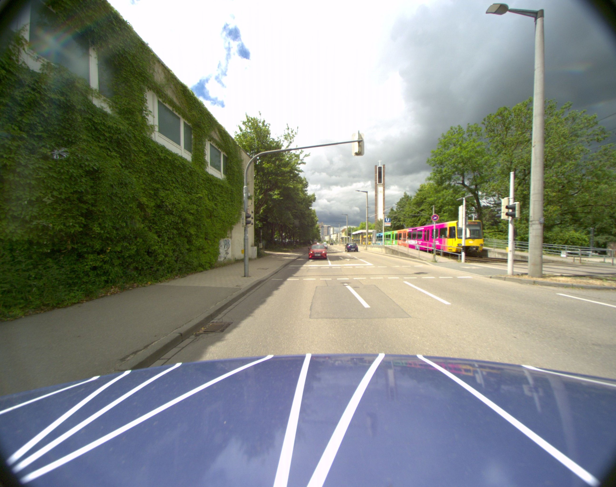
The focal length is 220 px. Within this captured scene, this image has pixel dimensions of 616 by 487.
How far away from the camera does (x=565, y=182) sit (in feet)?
69.5

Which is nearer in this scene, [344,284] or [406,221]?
[344,284]

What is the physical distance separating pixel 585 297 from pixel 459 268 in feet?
19.5

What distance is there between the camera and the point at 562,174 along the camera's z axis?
832 inches

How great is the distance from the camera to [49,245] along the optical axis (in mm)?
4699

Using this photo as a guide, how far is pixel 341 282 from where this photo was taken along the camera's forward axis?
915 centimetres

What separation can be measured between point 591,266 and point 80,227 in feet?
76.1

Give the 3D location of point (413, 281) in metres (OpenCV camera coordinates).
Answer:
(4.28, 1.46, 8.88)

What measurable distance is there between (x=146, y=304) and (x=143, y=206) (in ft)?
12.6

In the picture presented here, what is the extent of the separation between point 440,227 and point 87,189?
26.8 metres

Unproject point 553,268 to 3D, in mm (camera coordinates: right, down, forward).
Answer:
(13054, 1221, 11569)

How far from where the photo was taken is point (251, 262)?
16.7 metres

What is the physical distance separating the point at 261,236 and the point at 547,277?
27.2 m

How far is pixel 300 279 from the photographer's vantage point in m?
10.1

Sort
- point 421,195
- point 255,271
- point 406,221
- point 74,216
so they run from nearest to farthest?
point 74,216 < point 255,271 < point 421,195 < point 406,221

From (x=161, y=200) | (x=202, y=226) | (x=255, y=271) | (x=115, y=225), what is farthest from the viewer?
(x=255, y=271)

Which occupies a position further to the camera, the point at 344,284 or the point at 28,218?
the point at 344,284

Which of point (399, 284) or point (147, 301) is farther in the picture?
point (399, 284)

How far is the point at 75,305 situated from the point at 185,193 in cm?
596

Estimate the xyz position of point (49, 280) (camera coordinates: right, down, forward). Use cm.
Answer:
(-555, 74, 462)

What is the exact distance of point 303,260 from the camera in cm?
2028

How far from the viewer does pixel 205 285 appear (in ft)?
26.0

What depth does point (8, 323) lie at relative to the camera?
3842 mm
